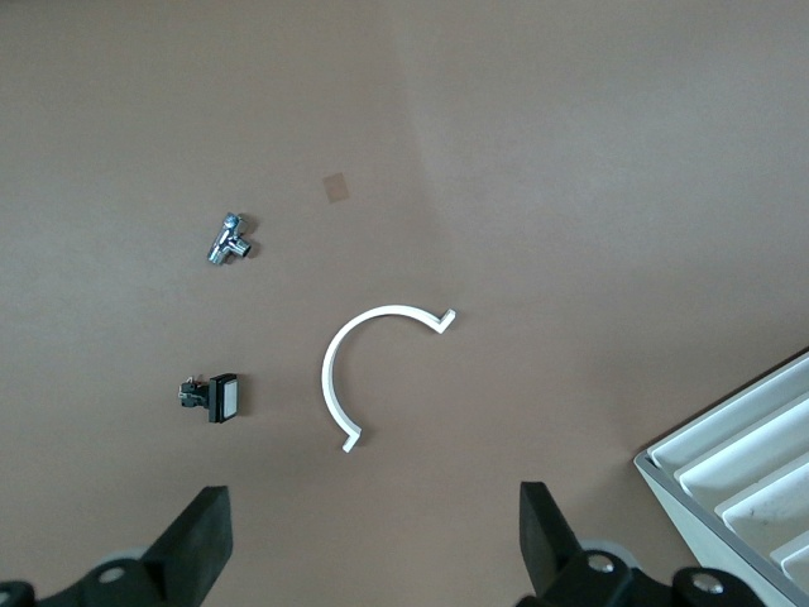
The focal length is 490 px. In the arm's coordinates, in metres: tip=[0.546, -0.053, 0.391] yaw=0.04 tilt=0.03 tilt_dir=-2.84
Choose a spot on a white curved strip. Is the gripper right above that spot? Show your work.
White curved strip: at (436, 323)
Going straight down, the gripper lands at: (408, 330)
Error right in the picture ~ 0.031 m
Error up in the picture ~ 0.010 m
Picture right, in the arm's axes = (cos(yaw), sin(yaw)) = (cos(0.04), sin(0.04)) = (0.999, 0.040)
Picture up, in the arm's axes = (-sin(yaw), cos(yaw)) = (-0.040, 0.999)
Move = error right * picture right + error up * picture up = 0.031 * (0.999, 0.040) + 0.010 * (-0.040, 0.999) = (0.031, 0.011) m
Target = tip + move = (0.546, -0.053) + (0.031, 0.011) = (0.577, -0.042) m
Distance to move = sqrt(0.031**2 + 0.011**2) = 0.033 m
Lined up (within 0.02 m)? 0.033 >= 0.02, so no
